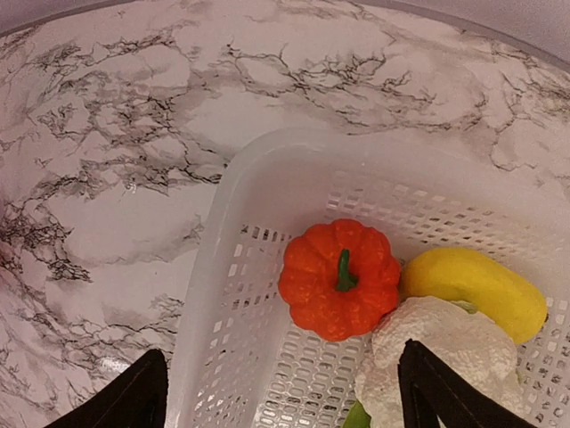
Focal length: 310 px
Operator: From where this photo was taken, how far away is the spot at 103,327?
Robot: 253 millimeters
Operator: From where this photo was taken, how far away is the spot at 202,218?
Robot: 250 millimeters
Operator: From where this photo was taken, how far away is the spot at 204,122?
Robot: 258 millimeters
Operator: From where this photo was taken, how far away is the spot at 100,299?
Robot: 256 millimeters
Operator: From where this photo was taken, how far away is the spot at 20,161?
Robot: 288 millimeters
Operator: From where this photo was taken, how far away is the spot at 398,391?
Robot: 142 millimeters
